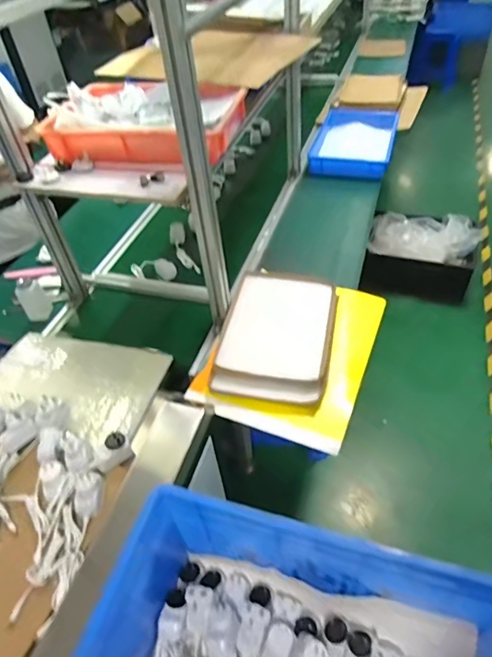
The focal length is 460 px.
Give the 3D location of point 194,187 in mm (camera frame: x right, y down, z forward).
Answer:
(-101, -280, 902)

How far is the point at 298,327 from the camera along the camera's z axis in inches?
44.59

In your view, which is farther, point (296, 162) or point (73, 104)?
point (296, 162)

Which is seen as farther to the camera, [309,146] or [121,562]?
[309,146]

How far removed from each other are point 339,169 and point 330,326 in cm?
73.0

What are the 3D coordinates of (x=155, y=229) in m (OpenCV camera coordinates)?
(-0.287, -0.312, 1.442)

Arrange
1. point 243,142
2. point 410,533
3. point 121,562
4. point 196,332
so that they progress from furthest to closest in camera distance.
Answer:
point 243,142, point 410,533, point 196,332, point 121,562

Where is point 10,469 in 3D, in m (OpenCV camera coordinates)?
(-0.449, 0.268, 0.869)

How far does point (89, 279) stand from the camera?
130.9 centimetres

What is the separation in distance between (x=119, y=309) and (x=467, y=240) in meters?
1.628

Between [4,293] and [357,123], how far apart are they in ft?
4.874

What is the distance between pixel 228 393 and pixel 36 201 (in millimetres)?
620

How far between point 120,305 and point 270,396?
65.8 cm

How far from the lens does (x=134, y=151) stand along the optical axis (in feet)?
3.205

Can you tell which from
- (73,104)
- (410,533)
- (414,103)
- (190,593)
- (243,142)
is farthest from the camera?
(414,103)

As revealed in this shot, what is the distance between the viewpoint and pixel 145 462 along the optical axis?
63.84 inches

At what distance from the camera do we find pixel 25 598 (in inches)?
28.26

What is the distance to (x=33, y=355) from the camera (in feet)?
3.714

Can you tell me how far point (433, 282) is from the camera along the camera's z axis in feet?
6.909

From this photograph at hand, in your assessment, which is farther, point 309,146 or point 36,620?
point 309,146

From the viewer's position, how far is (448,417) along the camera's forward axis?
1.881 meters

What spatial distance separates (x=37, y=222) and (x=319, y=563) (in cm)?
96.5

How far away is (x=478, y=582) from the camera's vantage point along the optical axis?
0.594 m
